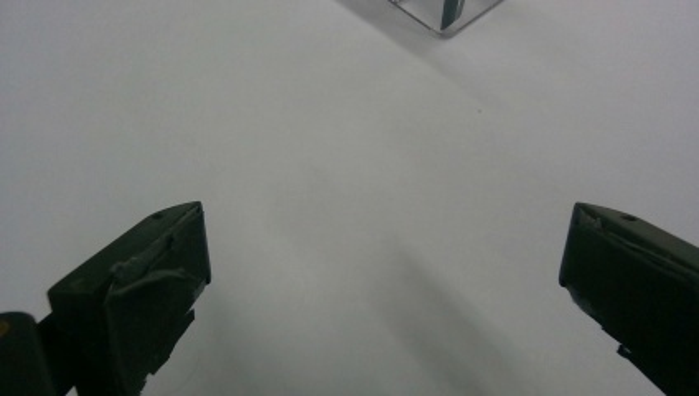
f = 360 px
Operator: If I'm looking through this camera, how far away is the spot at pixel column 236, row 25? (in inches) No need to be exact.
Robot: 9
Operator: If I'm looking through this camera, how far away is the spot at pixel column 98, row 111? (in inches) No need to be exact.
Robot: 8
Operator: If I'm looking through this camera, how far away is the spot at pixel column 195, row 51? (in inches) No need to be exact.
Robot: 9
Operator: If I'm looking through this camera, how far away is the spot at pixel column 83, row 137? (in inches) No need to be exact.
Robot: 8
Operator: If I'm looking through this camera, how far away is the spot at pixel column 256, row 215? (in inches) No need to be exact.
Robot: 7
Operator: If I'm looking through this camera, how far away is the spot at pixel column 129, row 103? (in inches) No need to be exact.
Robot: 8
